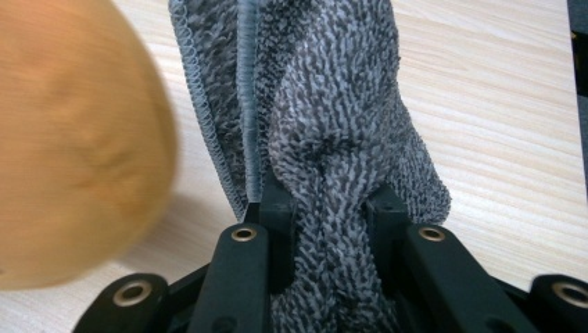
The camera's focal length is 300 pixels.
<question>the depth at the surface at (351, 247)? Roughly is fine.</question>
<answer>About 3 inches.</answer>
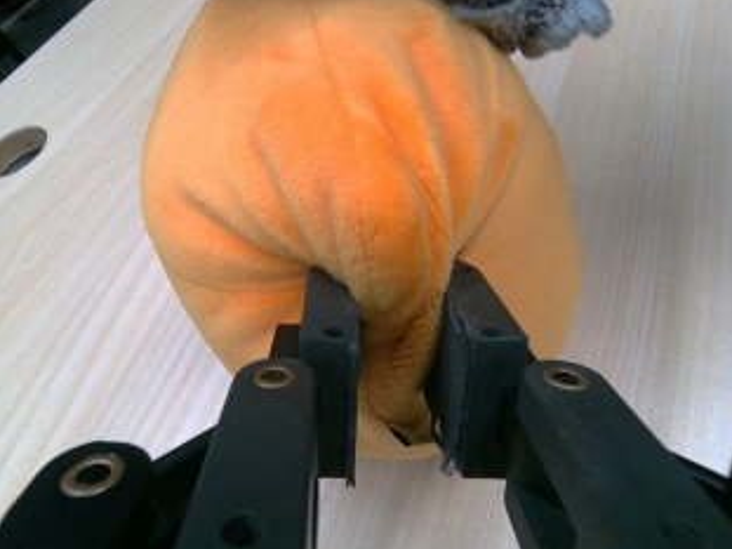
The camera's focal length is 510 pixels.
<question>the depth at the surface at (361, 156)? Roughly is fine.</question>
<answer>About 3 inches.</answer>
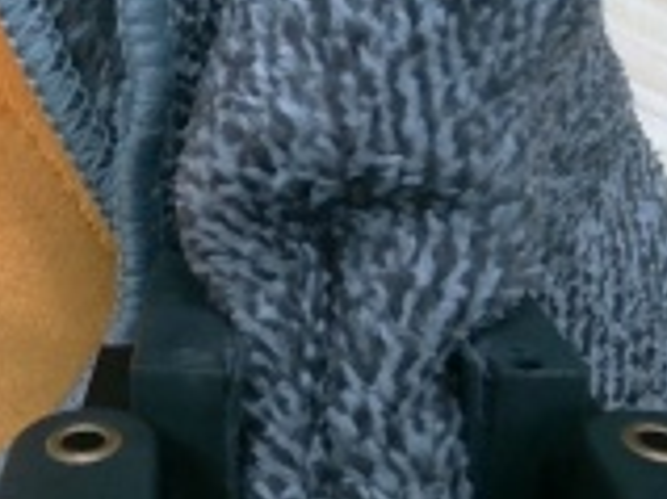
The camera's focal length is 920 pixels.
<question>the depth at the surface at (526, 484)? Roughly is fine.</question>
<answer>About 3 inches.</answer>
